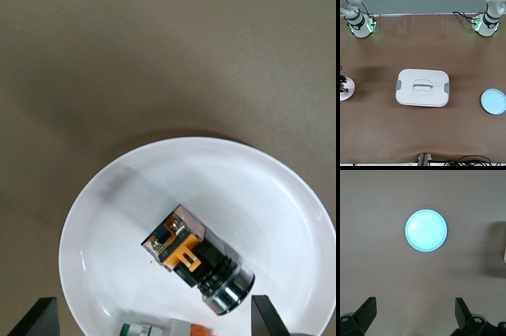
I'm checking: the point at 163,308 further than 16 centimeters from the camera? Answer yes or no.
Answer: Yes.
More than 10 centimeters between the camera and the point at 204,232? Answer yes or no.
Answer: Yes.
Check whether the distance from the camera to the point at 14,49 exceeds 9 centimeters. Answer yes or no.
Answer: Yes.
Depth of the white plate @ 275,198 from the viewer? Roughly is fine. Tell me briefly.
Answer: Approximately 21 centimeters.
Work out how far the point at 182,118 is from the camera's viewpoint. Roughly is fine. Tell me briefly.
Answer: It's 21 centimeters away.
